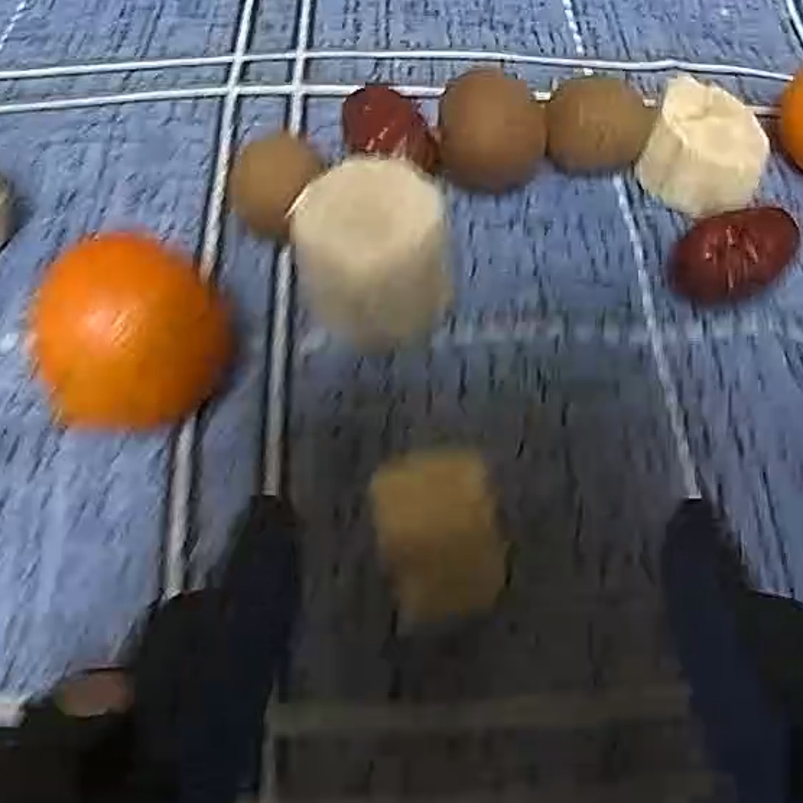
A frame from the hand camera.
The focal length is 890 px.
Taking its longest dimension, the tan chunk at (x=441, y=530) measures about 2.5 centimetres.
